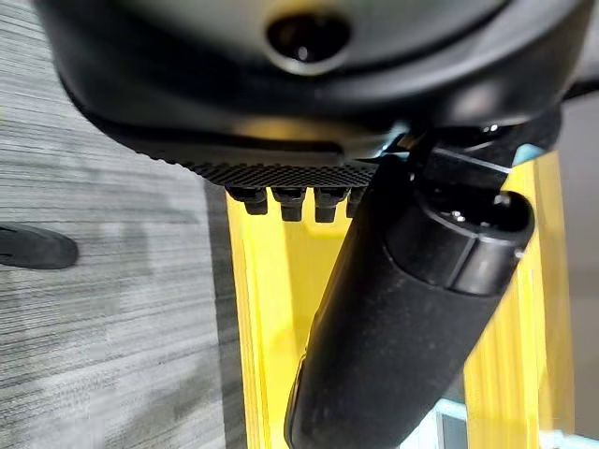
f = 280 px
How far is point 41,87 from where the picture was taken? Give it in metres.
Depth: 0.471 metres.
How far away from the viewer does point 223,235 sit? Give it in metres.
Looks like 0.679 metres.
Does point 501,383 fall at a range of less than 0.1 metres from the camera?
No
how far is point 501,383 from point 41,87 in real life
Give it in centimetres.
Around 75.6 centimetres.
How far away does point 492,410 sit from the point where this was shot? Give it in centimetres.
It's about 24.6 centimetres away.
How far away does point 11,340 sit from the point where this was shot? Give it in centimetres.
Maybe 44.2 centimetres.
